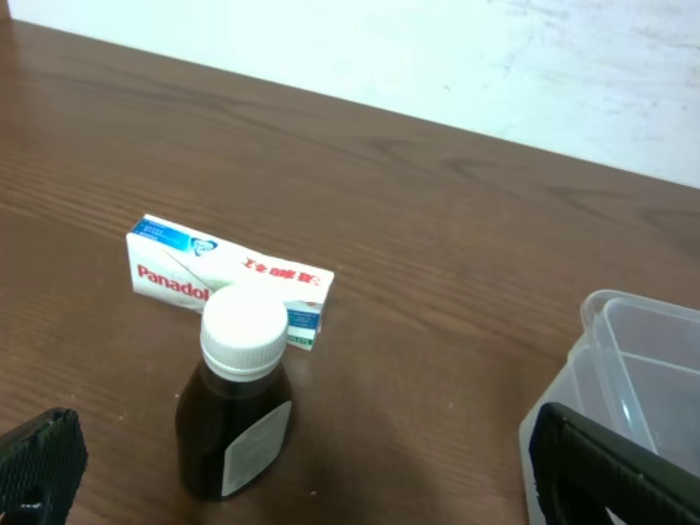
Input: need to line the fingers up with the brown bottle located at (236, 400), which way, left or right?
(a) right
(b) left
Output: b
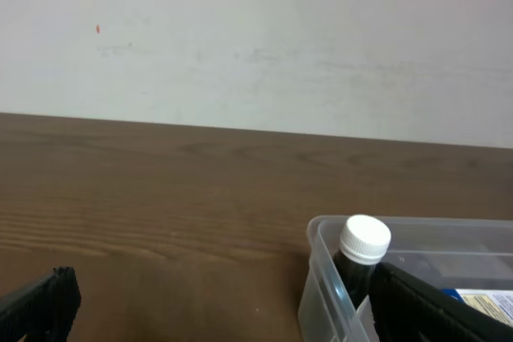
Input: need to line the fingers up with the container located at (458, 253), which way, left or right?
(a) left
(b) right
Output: b
